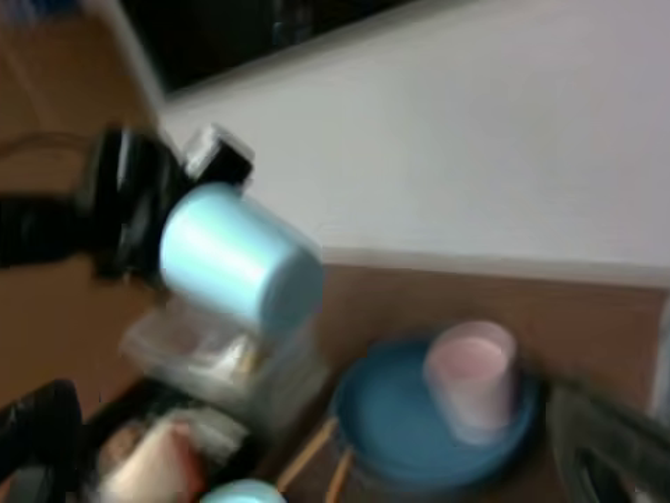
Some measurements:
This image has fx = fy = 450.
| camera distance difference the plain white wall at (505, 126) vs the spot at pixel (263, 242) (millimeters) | 320 |
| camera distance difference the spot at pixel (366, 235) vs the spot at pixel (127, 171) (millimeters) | 478 |
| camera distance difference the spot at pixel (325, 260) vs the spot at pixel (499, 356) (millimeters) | 459 |
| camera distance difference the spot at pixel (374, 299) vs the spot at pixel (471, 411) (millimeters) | 300 |
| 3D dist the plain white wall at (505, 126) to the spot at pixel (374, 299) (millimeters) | 312 |
